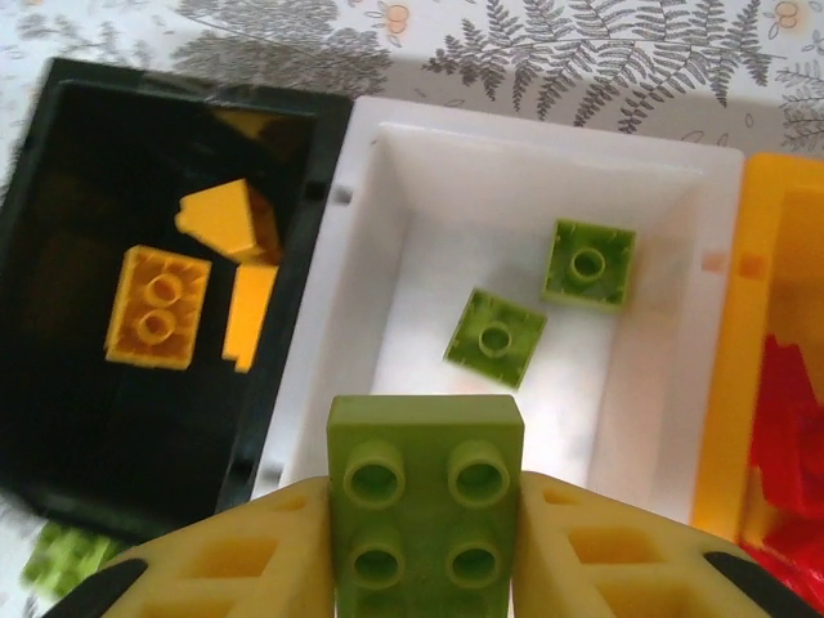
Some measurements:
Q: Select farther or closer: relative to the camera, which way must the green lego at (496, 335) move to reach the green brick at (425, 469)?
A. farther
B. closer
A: B
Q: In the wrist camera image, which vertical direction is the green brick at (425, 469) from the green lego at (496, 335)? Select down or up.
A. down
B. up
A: A
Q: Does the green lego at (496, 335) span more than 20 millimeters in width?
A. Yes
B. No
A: A
